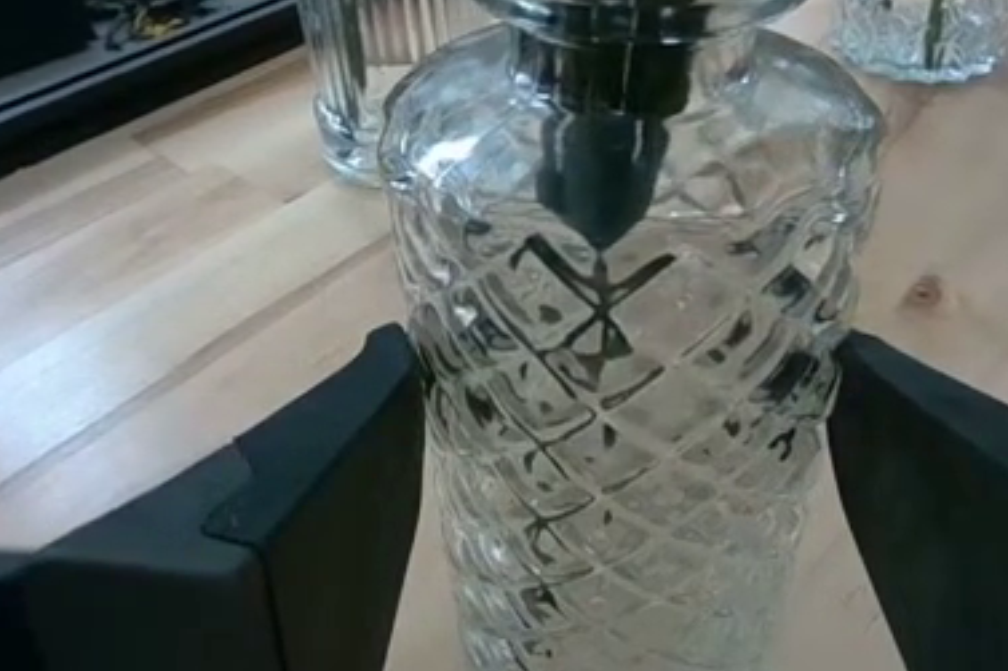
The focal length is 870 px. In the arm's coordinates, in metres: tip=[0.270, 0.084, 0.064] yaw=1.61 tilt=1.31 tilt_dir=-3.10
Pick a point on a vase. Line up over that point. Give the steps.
Vase: pixel (629, 143)
Where the gripper would land: (630, 370)
Offset right in the image ≈ -0.002 m
Offset up in the image ≈ -0.007 m (measured in the arm's xy plane; from this camera angle, the point appears above the landing spot)
Image right, in the arm's axes = (cos(yaw), sin(yaw)) = (cos(1.61), sin(1.61)) = (-0.039, 0.999)
Image up, in the arm's axes = (-sin(yaw), cos(yaw)) = (-0.999, -0.039)
Move = offset right × image right + offset up × image up = -0.002 × (-0.039, 0.999) + (-0.007) × (-0.999, -0.039) = (0.007, -0.002) m
Goal = tip + move = (0.270, 0.084) + (0.007, -0.002) = (0.277, 0.082) m
Distance to move = √(0.007² + (-0.002)²) = 0.007 m
Lined up before moving (within 0.02 m)? 0.007 < 0.02, so yes
